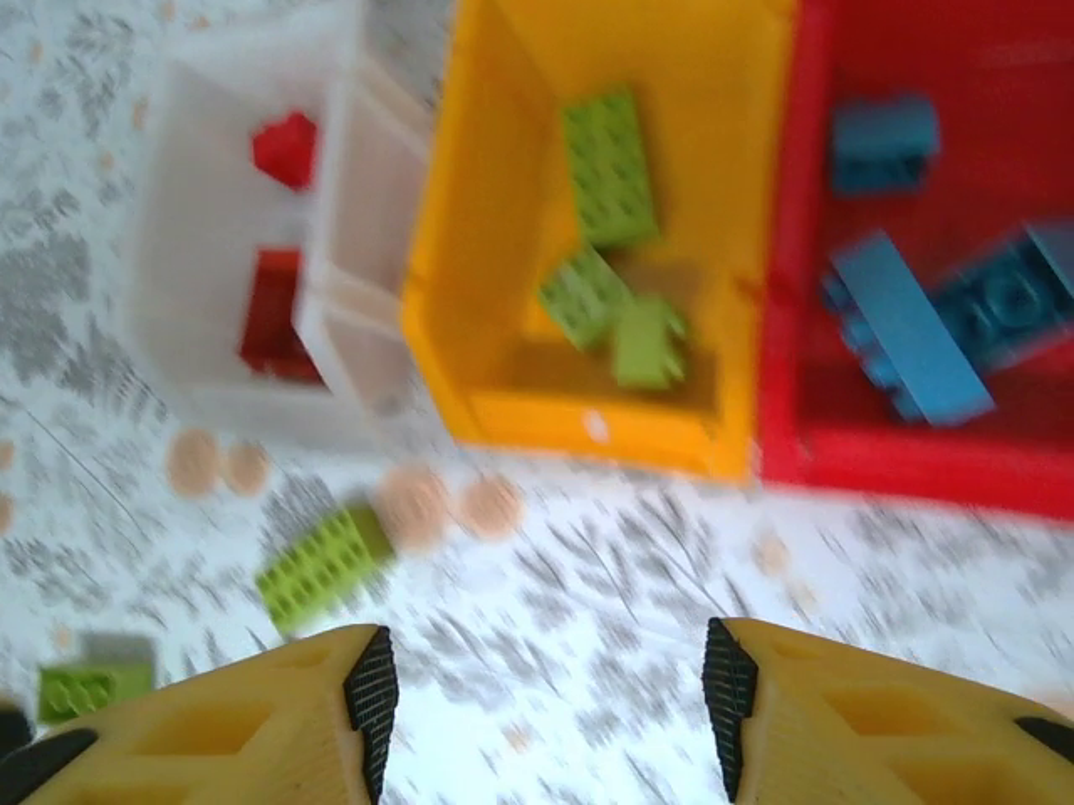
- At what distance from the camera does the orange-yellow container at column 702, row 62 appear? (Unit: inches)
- approx. 10 inches
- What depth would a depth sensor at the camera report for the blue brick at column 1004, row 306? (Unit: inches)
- approx. 8 inches
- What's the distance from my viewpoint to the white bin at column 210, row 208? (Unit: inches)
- approx. 13 inches
